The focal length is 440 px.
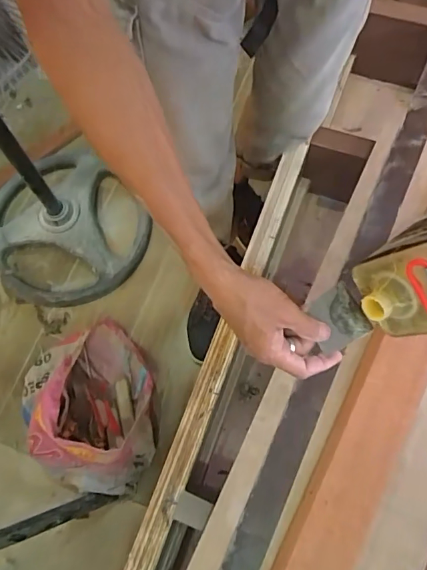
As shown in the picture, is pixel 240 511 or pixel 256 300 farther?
pixel 240 511

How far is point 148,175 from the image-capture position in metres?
0.378

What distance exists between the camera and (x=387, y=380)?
582 millimetres

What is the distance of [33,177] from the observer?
0.908 metres

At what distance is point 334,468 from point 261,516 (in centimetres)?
10.8

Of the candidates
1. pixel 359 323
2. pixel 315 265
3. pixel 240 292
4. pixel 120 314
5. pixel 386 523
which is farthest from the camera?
pixel 120 314

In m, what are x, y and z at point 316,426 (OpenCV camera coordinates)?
(0.135, 0.184, 0.581)

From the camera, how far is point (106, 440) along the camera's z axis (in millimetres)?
900

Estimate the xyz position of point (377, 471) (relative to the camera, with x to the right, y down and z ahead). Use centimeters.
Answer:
(20.3, 23.1, 55.1)

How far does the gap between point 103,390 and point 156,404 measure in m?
0.117

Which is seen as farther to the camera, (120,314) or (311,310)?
(120,314)

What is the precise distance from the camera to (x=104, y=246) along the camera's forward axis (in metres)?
1.058

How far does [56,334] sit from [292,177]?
631mm

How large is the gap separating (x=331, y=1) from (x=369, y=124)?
1.560ft

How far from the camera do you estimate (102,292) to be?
105.8 centimetres

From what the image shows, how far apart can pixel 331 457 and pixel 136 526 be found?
1.830 feet

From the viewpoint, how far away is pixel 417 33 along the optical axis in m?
1.120

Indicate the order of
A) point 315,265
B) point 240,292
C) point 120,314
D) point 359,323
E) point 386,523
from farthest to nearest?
point 120,314
point 315,265
point 386,523
point 359,323
point 240,292

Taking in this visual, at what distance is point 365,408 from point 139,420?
17.78 inches

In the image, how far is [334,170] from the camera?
770mm

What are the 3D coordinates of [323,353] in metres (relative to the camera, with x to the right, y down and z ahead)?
(0.112, 0.069, 0.450)

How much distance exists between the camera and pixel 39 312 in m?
1.035

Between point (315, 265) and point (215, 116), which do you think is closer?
point (215, 116)
